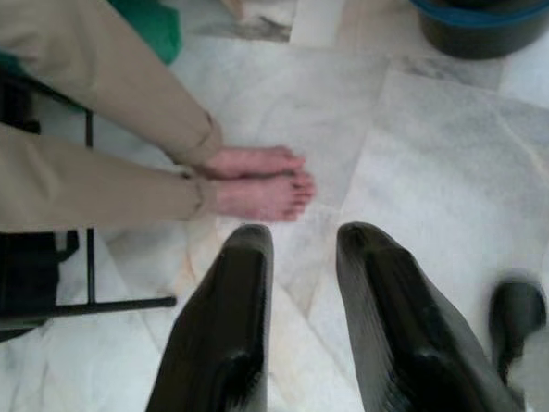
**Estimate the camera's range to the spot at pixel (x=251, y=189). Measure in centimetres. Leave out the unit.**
75.8

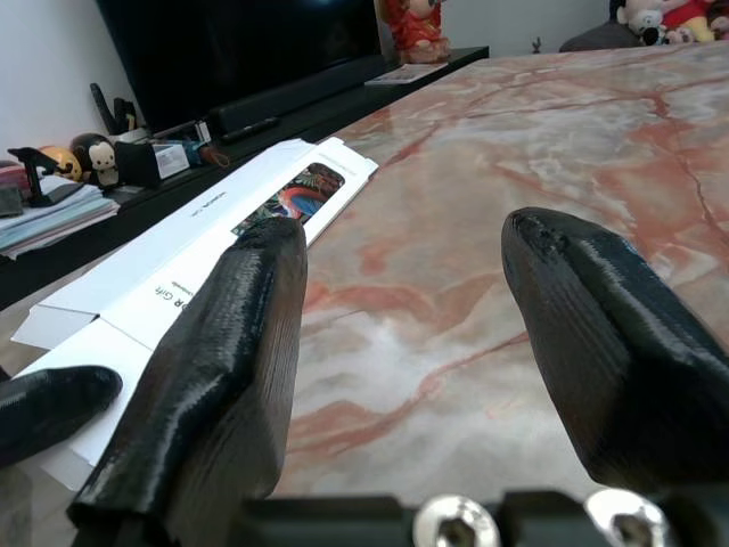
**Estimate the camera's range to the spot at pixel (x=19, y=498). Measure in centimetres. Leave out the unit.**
19.1

